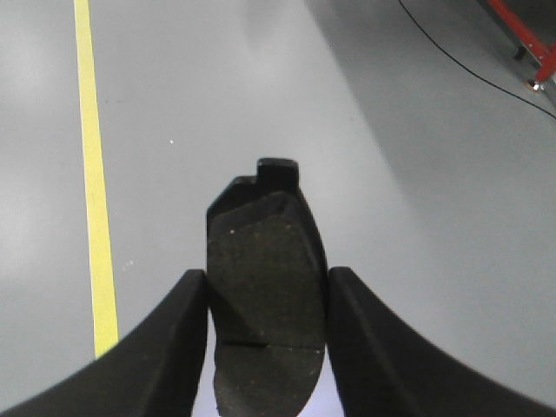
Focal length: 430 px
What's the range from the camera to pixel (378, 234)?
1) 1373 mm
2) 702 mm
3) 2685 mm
1
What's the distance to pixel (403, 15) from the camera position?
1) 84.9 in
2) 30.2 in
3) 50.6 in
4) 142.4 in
1
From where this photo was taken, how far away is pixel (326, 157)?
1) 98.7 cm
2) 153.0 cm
2
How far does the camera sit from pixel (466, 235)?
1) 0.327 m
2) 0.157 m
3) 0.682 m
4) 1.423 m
4
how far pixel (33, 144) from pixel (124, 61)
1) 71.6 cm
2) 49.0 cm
2
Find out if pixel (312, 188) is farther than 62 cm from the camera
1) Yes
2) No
1
